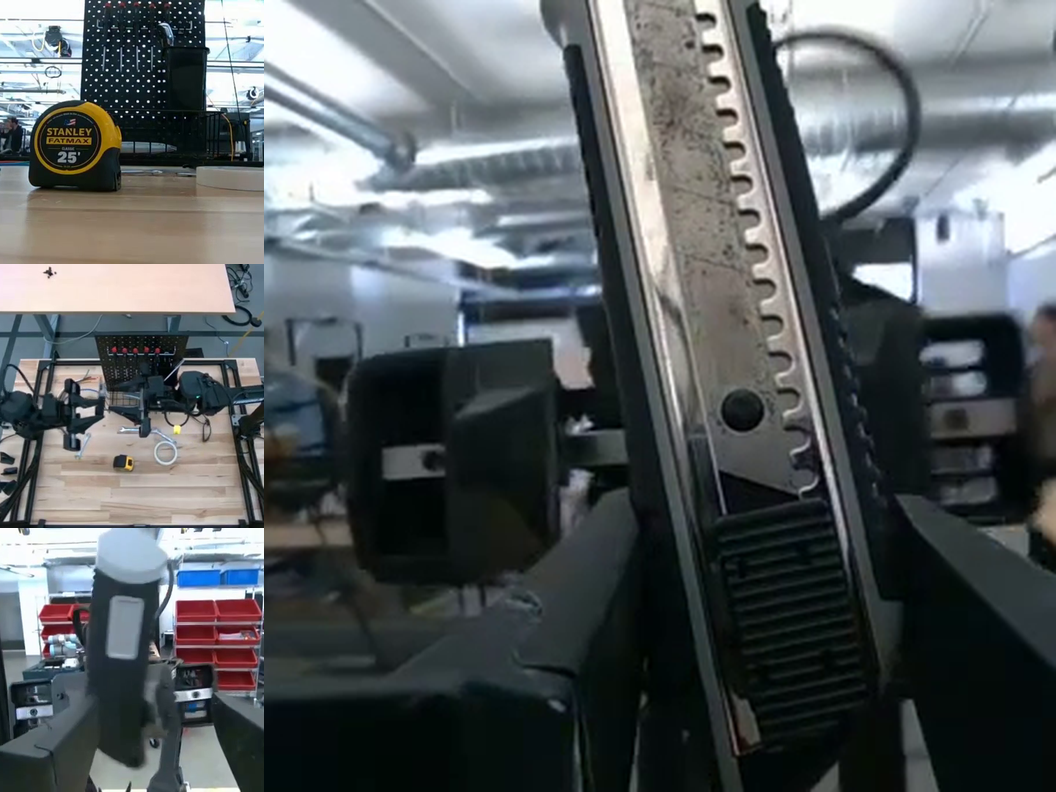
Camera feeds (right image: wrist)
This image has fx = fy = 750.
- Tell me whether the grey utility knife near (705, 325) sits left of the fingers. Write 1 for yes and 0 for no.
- 1
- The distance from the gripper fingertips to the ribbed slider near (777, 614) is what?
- ~1.9 centimeters
